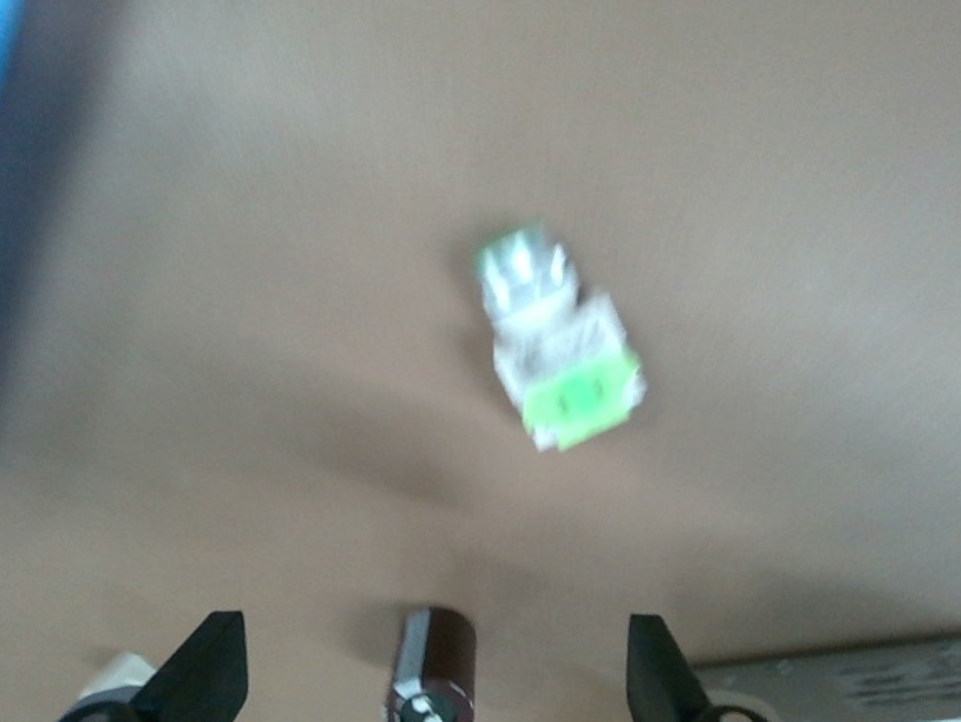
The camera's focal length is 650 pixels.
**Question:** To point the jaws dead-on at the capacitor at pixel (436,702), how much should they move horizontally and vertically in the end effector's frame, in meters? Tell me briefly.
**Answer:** You'd move 0.003 m to the left and 0.037 m down.

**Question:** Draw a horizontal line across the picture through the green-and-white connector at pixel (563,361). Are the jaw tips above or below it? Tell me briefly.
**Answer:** In the picture, the jaw tips are below the green-and-white connector at pixel (563,361).

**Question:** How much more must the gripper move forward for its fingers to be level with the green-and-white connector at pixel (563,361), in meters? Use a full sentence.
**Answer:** Ignoring sideways offset, the green-and-white connector at pixel (563,361) is ahead of the fingertips along the approach axis by 0.030 m.

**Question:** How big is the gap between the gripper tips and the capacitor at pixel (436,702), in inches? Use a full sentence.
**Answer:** Right now, the capacitor at pixel (436,702) is 2.1 in from the gripper tips.

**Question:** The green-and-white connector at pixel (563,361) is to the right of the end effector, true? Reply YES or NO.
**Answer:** YES

